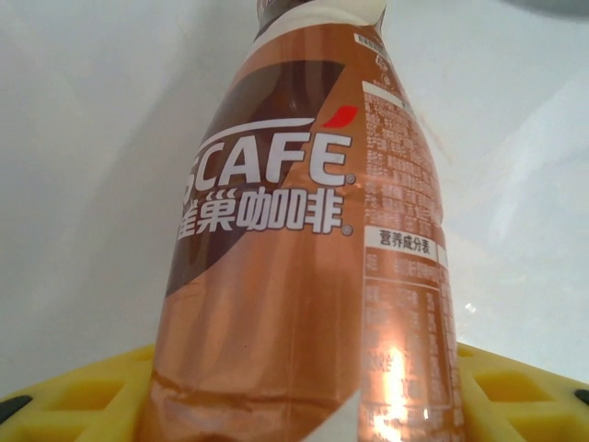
the brown-labelled bottle near x=313, y=259 depth value: 57 millimeters
the surface at x=557, y=123 depth estimate: 182 millimeters
measured distance the surface at x=447, y=215 to the brown-labelled bottle near x=313, y=259: 122 millimeters
the surface at x=170, y=92 distance from lens: 160 millimeters
the surface at x=302, y=197-the surface at x=33, y=100 closer to camera: the surface at x=302, y=197
camera range to the surface at x=159, y=366: 61 millimeters
